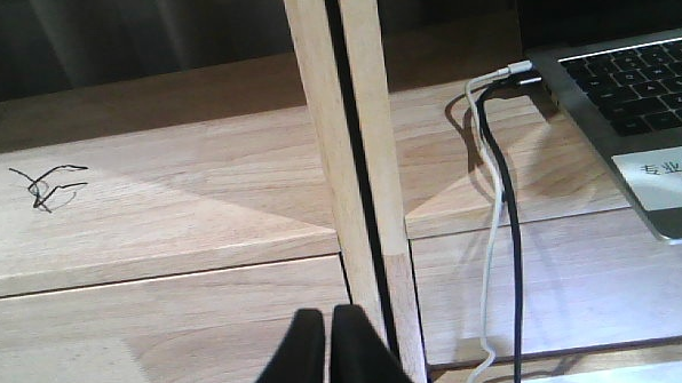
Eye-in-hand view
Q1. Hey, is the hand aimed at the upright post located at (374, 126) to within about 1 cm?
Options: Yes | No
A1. No

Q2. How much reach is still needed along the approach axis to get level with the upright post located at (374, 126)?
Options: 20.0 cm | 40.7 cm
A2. 20.0 cm

